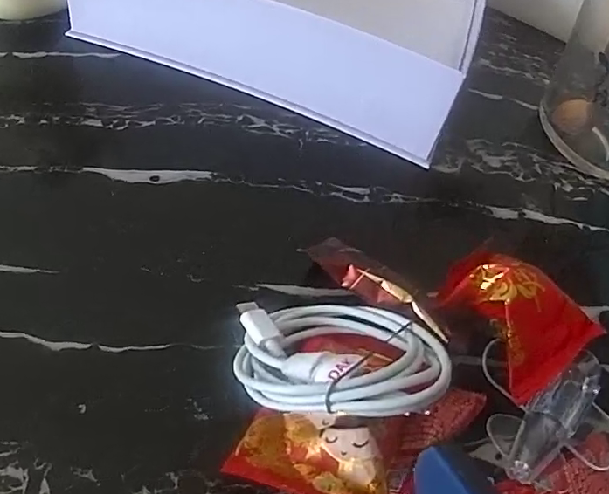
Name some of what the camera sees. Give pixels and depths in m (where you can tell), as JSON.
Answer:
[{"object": "coiled white cable", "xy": [340, 364]}, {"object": "black marble table", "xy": [56, 259], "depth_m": 0.198}, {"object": "open lavender box", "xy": [283, 6], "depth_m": 0.230}]

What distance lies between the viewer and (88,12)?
269mm

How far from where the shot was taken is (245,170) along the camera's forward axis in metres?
0.244

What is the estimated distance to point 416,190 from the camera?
25.8 cm

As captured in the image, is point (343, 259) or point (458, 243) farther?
point (458, 243)

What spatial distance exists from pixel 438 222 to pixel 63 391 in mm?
178

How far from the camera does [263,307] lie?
0.669 ft

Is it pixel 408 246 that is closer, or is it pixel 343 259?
pixel 343 259

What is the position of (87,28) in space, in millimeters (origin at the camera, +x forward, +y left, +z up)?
(278, 121, 131)

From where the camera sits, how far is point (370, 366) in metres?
0.158

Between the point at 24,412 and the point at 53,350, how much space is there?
2.6cm

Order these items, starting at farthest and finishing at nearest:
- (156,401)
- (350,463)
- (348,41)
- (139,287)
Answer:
(348,41), (139,287), (156,401), (350,463)

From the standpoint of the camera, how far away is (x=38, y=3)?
0.276 metres

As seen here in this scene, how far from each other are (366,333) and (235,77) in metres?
0.158

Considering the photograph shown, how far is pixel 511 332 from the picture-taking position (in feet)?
0.610

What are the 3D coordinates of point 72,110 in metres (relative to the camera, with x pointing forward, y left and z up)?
(0.248, 0.115, 0.071)

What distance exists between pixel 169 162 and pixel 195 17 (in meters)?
0.080

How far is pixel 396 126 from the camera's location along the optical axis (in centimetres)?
25.9
